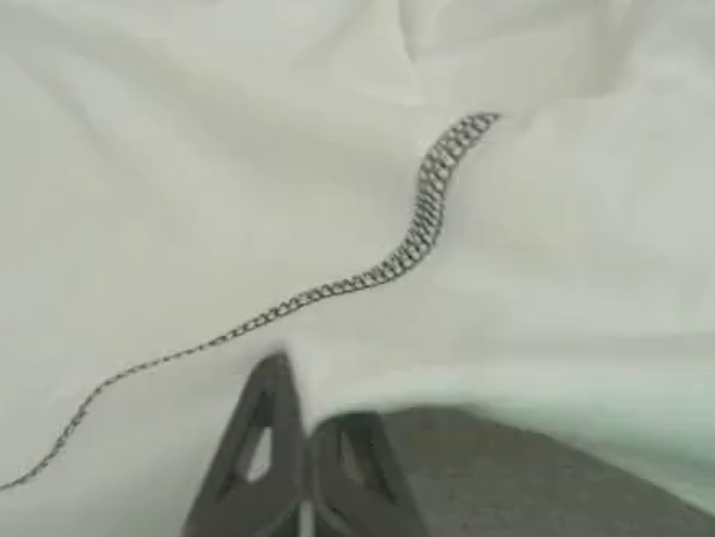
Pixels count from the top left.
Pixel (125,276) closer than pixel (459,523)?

No.

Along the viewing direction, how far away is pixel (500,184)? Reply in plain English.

The distance between the lens and pixel (500,184) is 0.176 meters.

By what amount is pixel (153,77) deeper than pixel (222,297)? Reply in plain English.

Pixel (153,77) is farther from the camera than pixel (222,297) by 0.034 meters.

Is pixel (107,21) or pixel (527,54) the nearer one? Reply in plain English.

Of pixel (527,54) and pixel (107,21), the one nearer the lens is pixel (527,54).

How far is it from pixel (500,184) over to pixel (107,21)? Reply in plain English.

The segment joining pixel (500,184) and pixel (107,21) has a length of 0.149 meters.

